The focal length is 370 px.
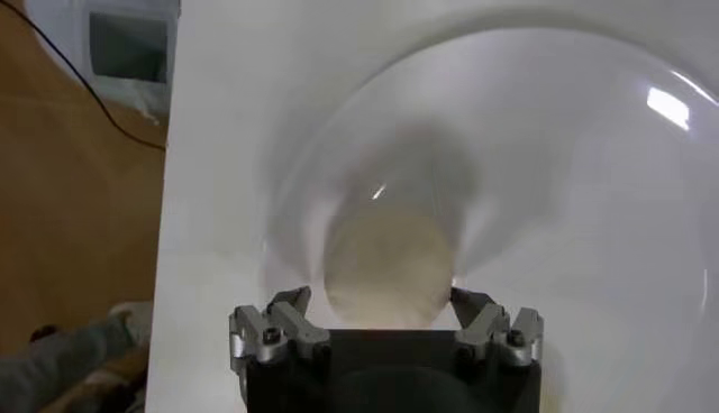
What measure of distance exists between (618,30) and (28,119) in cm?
133.0

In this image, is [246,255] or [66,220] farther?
[66,220]

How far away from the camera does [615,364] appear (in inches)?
9.68

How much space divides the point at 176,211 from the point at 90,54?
73.7 cm

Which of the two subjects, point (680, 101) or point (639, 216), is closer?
point (680, 101)

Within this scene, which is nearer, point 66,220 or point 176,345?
point 176,345

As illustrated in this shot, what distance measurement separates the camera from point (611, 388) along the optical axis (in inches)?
9.75

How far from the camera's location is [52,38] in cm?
75.6

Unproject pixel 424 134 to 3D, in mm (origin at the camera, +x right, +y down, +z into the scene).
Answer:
(38, -46, 230)

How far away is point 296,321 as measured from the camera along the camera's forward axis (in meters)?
0.162

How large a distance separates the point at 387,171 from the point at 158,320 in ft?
0.632

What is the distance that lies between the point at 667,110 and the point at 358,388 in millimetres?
234

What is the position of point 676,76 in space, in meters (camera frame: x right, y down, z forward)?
(0.177, -0.074, 0.207)

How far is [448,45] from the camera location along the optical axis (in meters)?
0.211

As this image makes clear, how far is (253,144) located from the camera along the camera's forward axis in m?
0.246

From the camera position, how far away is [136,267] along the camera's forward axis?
1.026 m

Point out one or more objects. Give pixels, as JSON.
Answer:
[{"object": "bun", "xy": [390, 257]}]

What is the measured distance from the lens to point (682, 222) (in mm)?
231
